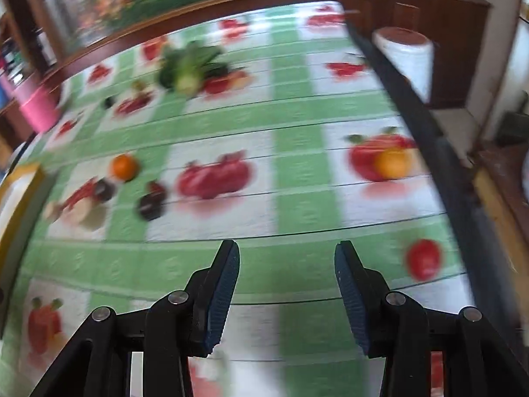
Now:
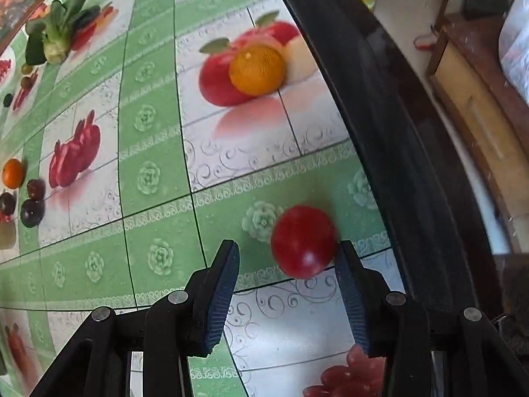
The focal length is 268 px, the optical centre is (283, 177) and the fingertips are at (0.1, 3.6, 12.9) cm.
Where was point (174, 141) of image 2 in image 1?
[330, 193]
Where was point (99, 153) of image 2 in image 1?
[251, 184]
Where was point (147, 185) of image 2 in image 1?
[306, 217]
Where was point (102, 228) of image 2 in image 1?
[253, 239]
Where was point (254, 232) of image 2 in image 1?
[388, 257]
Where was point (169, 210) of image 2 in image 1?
[326, 236]
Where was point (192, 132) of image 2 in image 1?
[344, 191]
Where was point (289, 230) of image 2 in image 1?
[416, 254]
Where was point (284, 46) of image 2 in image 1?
[405, 151]
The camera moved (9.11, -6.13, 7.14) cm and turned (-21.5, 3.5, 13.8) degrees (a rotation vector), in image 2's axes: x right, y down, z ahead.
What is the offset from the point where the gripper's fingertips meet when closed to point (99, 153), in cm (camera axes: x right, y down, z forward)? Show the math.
In image 1: (251, 184)
Lens distortion: too large to triangulate
Depth ≈ 17.6 cm
Right of the camera ≈ -14.7 cm
Down from the camera ≈ -2.0 cm
Offset = (right, down, depth) - fingertips = (-14.7, -2.0, 17.6) - (0.1, 3.6, 12.9) = (-14.8, -5.6, 4.7) cm
Is that point where the fingertips would close? no
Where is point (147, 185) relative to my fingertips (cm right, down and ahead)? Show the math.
In image 1: (306, 217)
Lens distortion: too large to triangulate
Depth ≈ 15.8 cm
Right of the camera ≈ -8.9 cm
Down from the camera ≈ 0.5 cm
Offset = (right, down, depth) - fingertips = (-8.9, 0.5, 15.8) - (0.1, 3.6, 12.9) = (-9.0, -3.1, 2.9) cm
Is that point where the fingertips would close? no
